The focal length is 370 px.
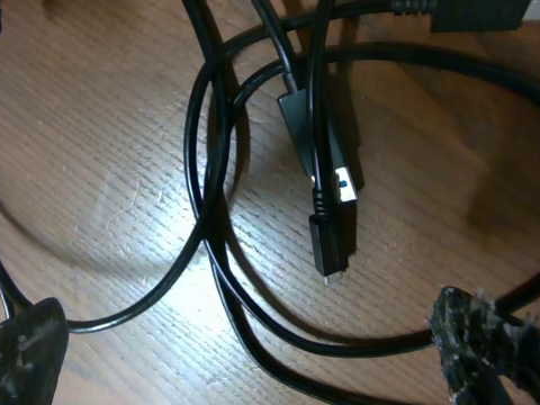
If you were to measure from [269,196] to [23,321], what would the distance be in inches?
3.27

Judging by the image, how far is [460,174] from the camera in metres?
0.12

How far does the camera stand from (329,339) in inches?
5.61

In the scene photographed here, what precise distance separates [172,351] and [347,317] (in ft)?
0.27

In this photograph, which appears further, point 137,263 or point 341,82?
point 137,263

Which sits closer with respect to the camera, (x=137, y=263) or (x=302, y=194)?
(x=302, y=194)

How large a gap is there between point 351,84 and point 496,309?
0.283 feet

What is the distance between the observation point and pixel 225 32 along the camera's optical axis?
0.12 m

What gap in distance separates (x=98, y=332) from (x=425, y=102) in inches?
6.73

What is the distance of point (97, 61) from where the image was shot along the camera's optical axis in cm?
13.4

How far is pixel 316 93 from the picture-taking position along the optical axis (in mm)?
107

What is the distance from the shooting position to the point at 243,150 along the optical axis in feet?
0.43

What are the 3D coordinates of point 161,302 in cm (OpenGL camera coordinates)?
(-4.8, -4.4, -15.7)

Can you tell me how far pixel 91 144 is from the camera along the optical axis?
0.14 m

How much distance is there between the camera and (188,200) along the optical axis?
141 mm

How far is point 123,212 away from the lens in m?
0.15

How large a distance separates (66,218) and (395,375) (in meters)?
0.15

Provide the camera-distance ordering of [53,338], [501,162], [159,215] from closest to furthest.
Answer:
[53,338] → [501,162] → [159,215]

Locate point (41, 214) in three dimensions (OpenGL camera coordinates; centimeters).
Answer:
(-10.6, -0.5, -16.1)

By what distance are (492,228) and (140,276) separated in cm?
13.3

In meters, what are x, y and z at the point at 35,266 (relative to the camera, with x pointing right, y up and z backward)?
(-0.116, -0.031, -0.171)

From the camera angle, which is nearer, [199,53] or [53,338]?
[53,338]

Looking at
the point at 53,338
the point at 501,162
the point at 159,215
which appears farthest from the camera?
the point at 159,215
